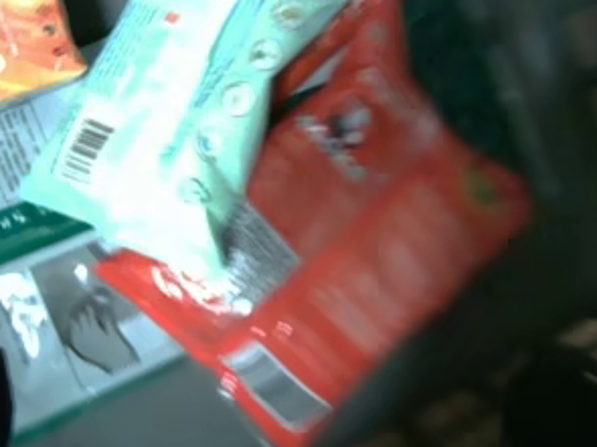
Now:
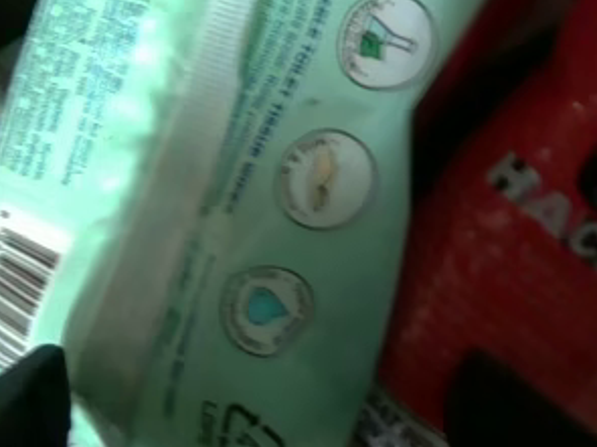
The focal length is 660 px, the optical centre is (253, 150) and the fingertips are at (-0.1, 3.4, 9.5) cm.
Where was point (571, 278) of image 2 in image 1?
[324, 159]
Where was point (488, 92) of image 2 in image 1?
[301, 91]
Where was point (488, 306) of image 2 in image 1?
[292, 168]
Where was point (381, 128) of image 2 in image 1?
[259, 83]
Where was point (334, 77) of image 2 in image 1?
[245, 65]
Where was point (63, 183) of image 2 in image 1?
[122, 98]
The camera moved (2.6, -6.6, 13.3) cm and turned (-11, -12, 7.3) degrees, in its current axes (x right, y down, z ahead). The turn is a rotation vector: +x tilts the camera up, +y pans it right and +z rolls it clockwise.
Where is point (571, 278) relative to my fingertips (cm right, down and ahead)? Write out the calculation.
In image 1: (324, 159)
Lens distortion: small
Corrected for the turn = (324, 159) rotated by (11, 12, -7.3) degrees = (464, 9)
Shift in y = 9 - 278 = -269 px
Pixels from centre = 9 - 150 = -141 px
Depth = (focal length * move down - pixels from centre * move ahead) / shift = (660 * (-6.6) - (-141) * 13.3) / (-269) = (-4356 - (-1875.3)) / (-269) = -2480.7 / (-269) = 9.2 cm
Right of the camera = (x - centre x) * depth / focal length = (571 - 253) * 9.2 / 660 = 4.4 cm
Down from the camera = (y - centre y) * depth / focal length = (278 - 150) * 9.2 / 660 = 1.8 cm
Offset = (right, down, depth) - fingertips = (4.4, 1.8, 9.2) - (-0.1, 3.4, 9.5) = (4.5, -1.6, -0.3) cm
Between the fingers? maybe
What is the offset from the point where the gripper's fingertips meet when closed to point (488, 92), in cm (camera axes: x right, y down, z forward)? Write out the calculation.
In image 1: (301, 91)
Lens distortion: small
Corrected for the turn = (301, 91) rotated by (11, 12, -7.3) degrees = (432, -61)
Shift in y = -61 - 92 = -153 px
Pixels from centre = -61 - 150 = -211 px
Depth = (focal length * move down - pixels from centre * move ahead) / shift = (660 * (-6.6) - (-211) * 13.3) / (-153) = (-4356 - (-2806.3)) / (-153) = -1549.7 / (-153) = 10.1 cm
Right of the camera = (x - centre x) * depth / focal length = (488 - 253) * 10.1 / 660 = 3.6 cm
Down from the camera = (y - centre y) * depth / focal length = (92 - 150) * 10.1 / 660 = -0.9 cm
Offset = (right, down, depth) - fingertips = (3.6, -0.9, 10.1) - (-0.1, 3.4, 9.5) = (3.7, -4.3, 0.6) cm
Between the fingers? no
